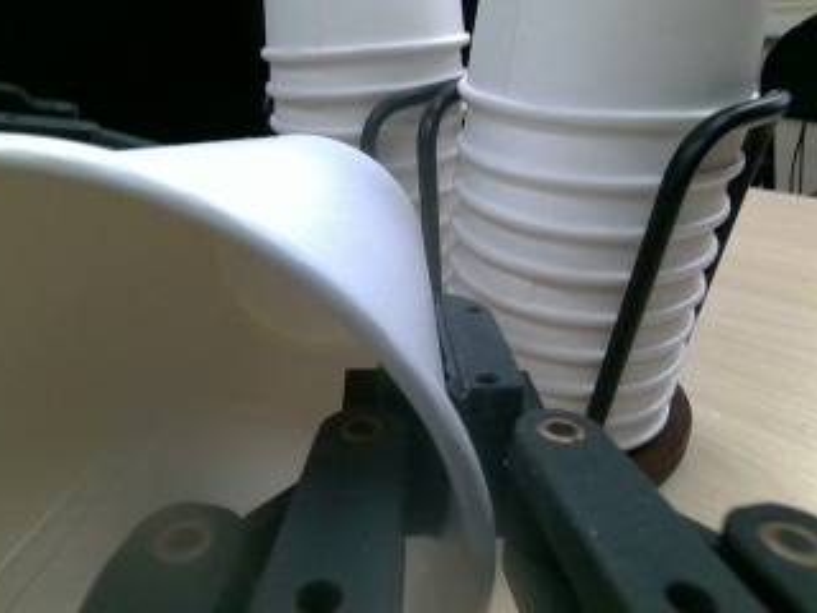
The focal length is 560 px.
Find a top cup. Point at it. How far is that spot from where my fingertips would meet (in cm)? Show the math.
Where the fingertips would meet: at (425, 338), depth ≈ 11.2 cm
Top cup: at (565, 54), depth ≈ 14.0 cm
Ahead = object depth − fingertip depth = 14.0 − 11.2 = 2.8 cm
Right of the fingertips ≈ 3.8 cm
Down from the fingertips ≈ -7.0 cm
Distance = √(ahead² + right² + down²) = √(2.8² + 3.8² + (-7.0)²) = 8.4 cm
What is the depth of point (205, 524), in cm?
5.5
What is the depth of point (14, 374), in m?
0.100
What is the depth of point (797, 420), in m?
0.226
